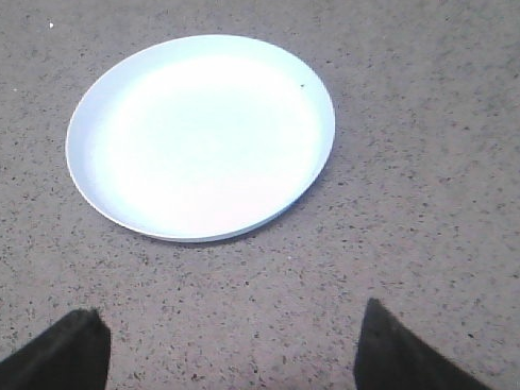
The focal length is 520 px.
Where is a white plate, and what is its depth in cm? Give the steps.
Position in the image: (197, 139)
Opposite edges: (67, 138), (333, 138)
Apparent span = 333 - 67 = 266 px
Physical span ≈ 18.4 cm
Distance = focal length * physical span / apparent span = 520 * 18.4 / 266 = 36.0 cm
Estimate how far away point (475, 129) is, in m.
0.357
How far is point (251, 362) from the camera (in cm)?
28.6
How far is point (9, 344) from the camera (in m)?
0.307
